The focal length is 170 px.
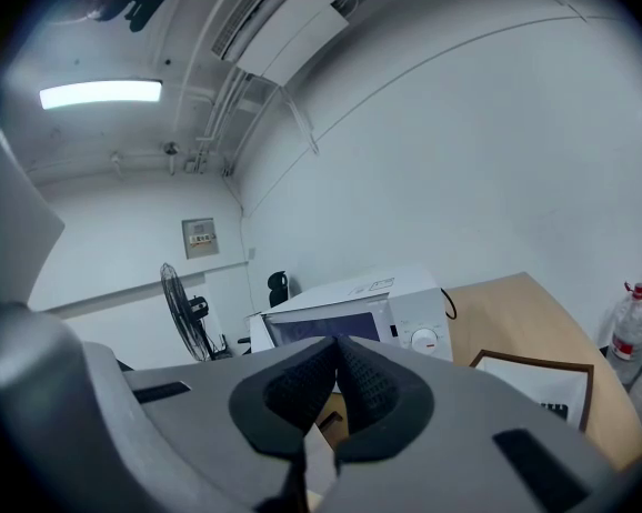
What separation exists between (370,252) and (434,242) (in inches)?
19.15

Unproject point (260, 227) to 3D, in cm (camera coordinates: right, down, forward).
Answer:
(-92.4, -44.3, 248.9)

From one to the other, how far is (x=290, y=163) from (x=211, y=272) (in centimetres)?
204.7

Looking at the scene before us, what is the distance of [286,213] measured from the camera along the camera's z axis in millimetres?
1978

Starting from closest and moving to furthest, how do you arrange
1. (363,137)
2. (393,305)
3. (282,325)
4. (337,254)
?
(393,305) < (282,325) < (363,137) < (337,254)

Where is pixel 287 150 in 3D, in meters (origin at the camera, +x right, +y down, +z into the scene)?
(-0.417, -1.247, 1.782)

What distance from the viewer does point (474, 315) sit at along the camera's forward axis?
18.90 inches

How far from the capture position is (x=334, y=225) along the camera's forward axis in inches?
58.37

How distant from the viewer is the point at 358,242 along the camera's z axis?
1.344 metres

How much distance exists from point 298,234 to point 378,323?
164.7 cm

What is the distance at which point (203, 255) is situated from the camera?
2.436 meters

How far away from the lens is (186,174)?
237.8 centimetres

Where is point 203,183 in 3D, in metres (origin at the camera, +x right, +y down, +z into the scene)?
(-2.117, -1.279, 2.578)

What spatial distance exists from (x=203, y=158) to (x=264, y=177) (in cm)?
129.3

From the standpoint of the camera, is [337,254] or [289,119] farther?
[289,119]

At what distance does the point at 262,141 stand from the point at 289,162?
0.833 metres

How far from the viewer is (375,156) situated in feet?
3.561

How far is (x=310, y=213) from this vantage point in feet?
5.510

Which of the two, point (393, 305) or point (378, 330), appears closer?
point (393, 305)

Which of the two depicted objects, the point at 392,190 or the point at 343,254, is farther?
the point at 343,254

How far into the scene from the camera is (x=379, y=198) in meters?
1.142

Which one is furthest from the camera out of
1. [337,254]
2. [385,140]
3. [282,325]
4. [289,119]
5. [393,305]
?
[289,119]

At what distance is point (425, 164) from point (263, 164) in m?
2.109
